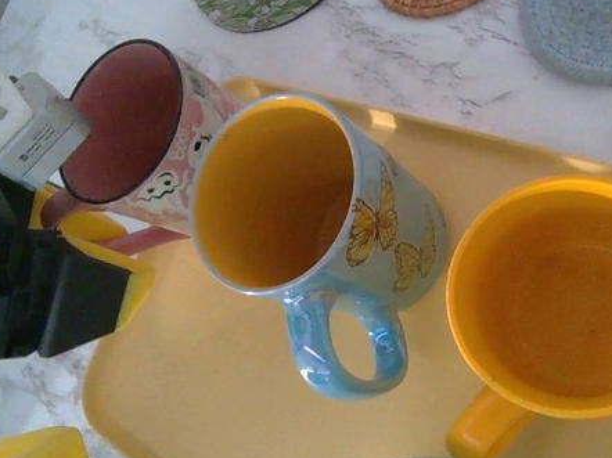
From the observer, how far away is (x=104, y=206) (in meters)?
0.276

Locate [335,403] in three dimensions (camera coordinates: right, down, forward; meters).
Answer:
(0.017, 0.100, 0.308)

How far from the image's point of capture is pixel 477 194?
29.3 cm

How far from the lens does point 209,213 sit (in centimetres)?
24.8

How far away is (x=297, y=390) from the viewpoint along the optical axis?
32.3cm

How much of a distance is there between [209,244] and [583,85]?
21.1 cm

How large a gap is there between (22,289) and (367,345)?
17.5cm

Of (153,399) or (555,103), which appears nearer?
(555,103)

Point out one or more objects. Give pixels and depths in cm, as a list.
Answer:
- orange cup [576,292]: 24.9 cm
- blue butterfly cup [306,208]: 31.4 cm
- pink cup [135,119]: 31.5 cm

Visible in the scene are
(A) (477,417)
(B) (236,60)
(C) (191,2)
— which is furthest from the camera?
(C) (191,2)

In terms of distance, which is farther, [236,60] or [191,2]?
[191,2]

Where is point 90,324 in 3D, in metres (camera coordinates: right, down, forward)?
(-0.109, 0.049, 0.285)

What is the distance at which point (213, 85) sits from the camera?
29.0 cm

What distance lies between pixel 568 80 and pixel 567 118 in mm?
22

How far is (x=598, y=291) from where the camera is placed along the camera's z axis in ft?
0.803

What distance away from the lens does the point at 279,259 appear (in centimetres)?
28.6

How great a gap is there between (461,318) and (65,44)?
0.499m

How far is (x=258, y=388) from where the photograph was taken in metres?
0.338
